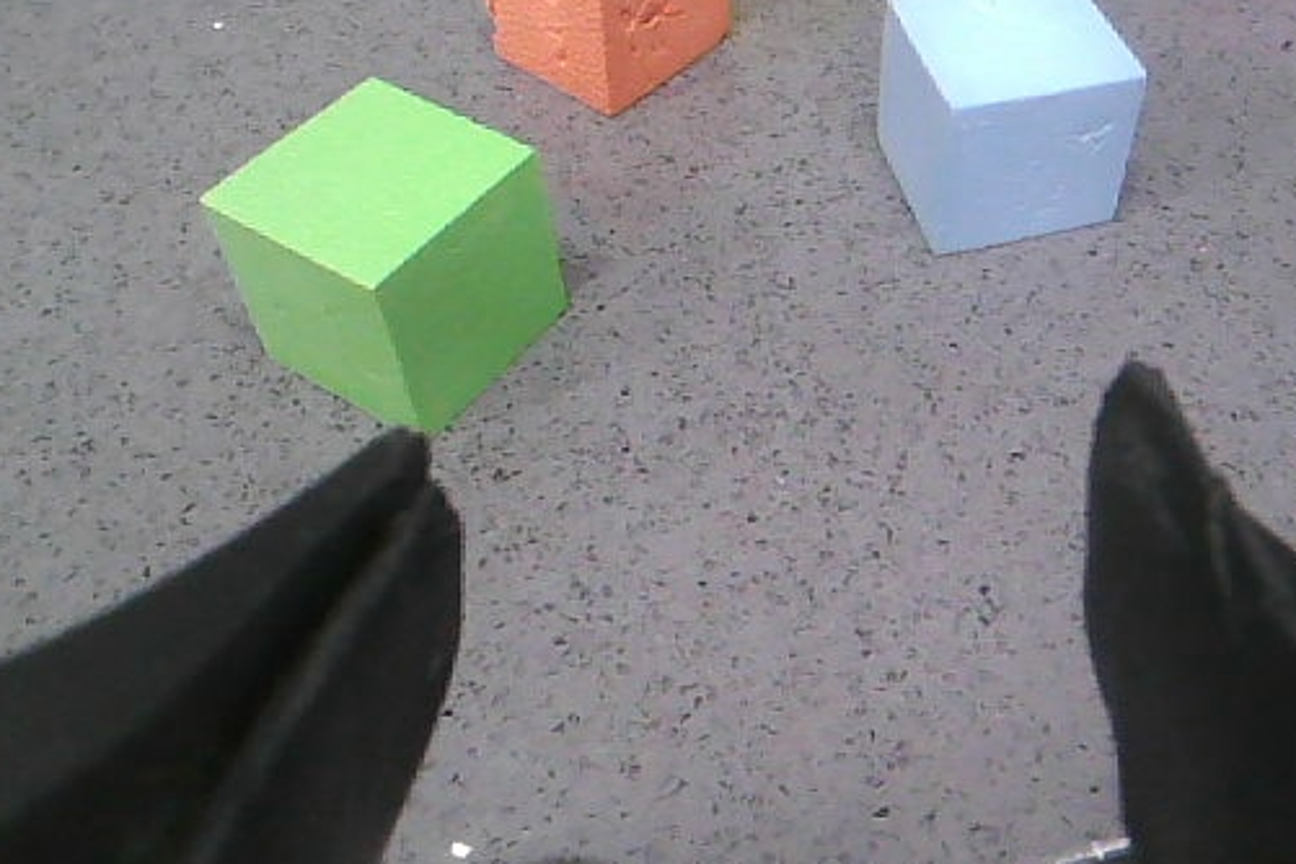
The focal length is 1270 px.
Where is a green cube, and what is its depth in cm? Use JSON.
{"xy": [386, 236], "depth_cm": 30.9}
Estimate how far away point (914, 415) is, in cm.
34.7
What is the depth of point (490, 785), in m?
0.277
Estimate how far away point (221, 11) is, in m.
0.481
